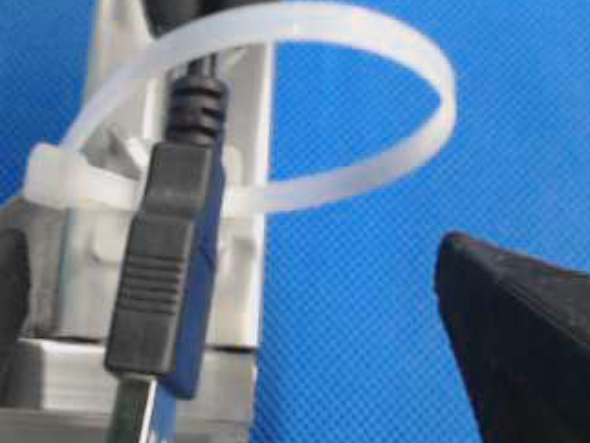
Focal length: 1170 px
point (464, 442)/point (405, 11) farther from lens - point (405, 11)
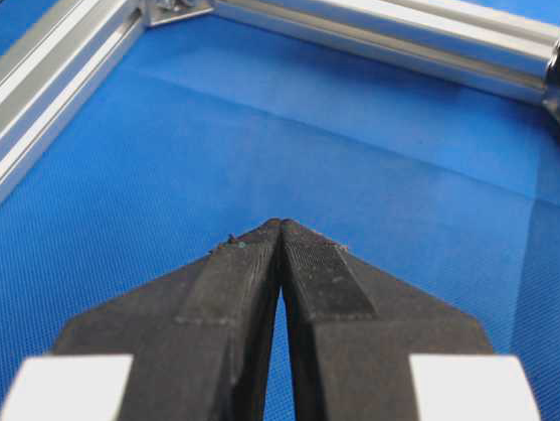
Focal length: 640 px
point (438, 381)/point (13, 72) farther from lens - point (13, 72)
